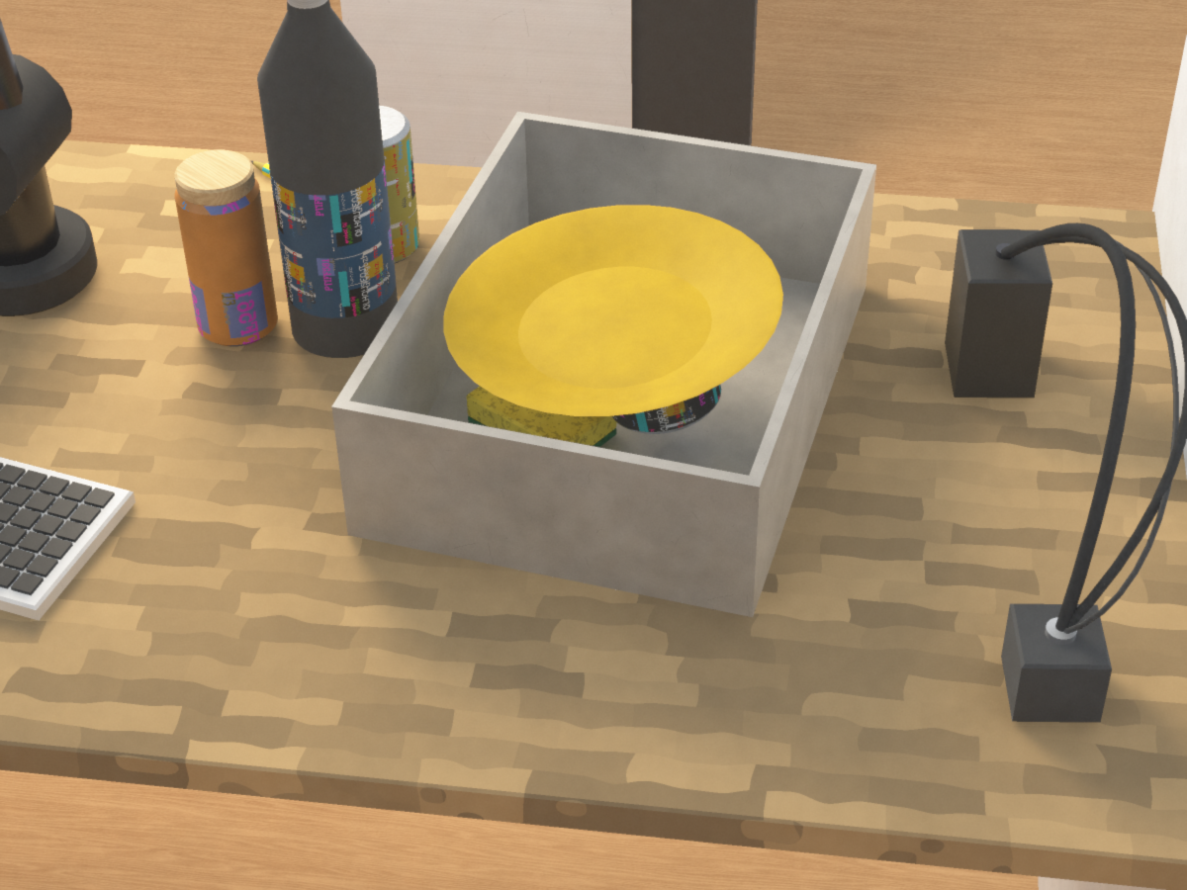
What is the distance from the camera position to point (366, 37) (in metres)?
3.050

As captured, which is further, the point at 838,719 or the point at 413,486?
the point at 413,486

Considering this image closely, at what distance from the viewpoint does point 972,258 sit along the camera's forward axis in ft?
5.036

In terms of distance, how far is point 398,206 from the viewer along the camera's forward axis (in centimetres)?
169.7

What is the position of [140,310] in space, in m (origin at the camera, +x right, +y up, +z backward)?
(-0.374, 0.111, -1.690)

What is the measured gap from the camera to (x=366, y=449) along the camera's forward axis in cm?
141.7

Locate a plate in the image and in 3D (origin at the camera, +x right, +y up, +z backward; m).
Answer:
(612, 311), at (0.014, 0.100, -1.523)

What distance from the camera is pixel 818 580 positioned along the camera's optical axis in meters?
1.435

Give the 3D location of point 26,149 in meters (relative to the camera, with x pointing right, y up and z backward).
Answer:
(-0.445, 0.232, -1.607)

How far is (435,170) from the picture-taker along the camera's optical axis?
184.4cm

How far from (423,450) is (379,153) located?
0.274 metres

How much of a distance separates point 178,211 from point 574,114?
1.568m

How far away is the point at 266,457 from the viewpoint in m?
1.545

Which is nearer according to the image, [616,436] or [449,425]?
[449,425]

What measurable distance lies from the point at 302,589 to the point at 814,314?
0.414 m

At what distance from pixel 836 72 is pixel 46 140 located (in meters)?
2.144

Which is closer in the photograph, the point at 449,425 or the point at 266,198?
the point at 449,425

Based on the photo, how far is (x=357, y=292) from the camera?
5.247 feet
